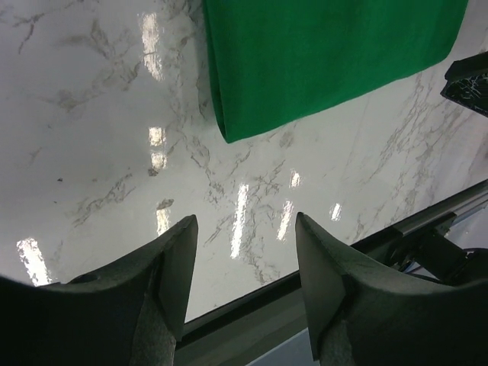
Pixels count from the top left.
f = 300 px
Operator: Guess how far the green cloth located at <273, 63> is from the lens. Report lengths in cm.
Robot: 15.0 cm.
